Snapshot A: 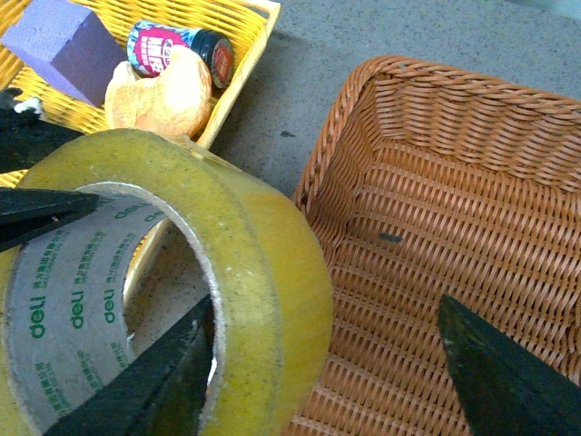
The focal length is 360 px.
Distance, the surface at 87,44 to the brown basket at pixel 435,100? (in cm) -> 28.6
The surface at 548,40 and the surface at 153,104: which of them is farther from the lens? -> surface at 548,40
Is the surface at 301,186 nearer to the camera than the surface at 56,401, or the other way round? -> surface at 56,401
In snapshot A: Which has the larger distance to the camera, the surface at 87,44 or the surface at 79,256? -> surface at 87,44
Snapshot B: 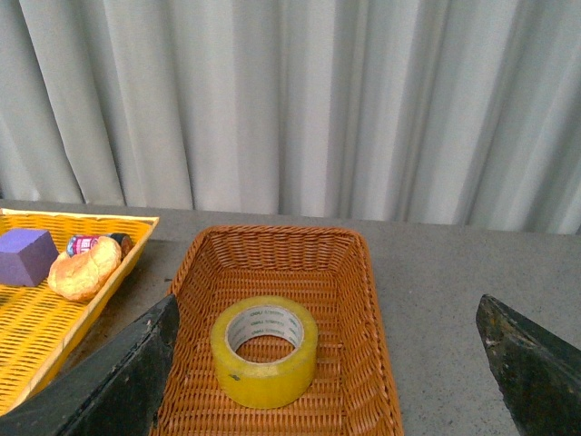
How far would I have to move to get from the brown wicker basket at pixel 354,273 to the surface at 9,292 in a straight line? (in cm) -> 48.5
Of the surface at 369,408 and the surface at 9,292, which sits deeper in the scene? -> surface at 9,292
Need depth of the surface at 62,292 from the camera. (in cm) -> 46.2
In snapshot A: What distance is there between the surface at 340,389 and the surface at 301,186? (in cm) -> 14.0
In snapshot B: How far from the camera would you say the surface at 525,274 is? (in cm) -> 55.8
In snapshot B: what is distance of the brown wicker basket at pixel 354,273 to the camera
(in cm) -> 47.7
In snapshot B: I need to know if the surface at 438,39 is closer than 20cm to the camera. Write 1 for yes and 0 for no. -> 0
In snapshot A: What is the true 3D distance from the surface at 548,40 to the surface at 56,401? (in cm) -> 44.4
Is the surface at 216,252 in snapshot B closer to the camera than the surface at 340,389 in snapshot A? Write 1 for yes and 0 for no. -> 0
